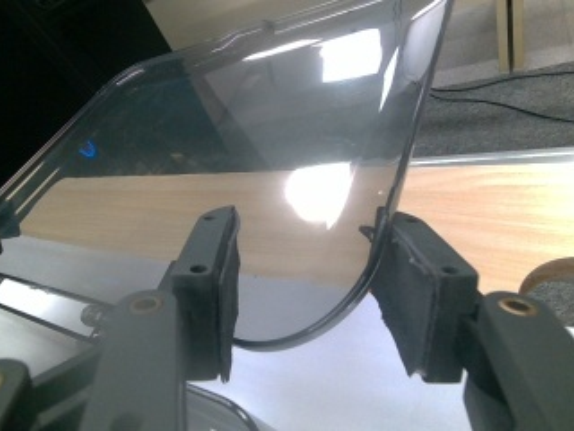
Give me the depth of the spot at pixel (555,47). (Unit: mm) 1200 mm
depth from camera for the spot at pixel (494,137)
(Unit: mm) 1091 mm
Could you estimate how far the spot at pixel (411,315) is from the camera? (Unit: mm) 77 mm
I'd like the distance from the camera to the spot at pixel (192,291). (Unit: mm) 72 mm
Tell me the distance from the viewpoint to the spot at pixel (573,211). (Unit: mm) 198 mm
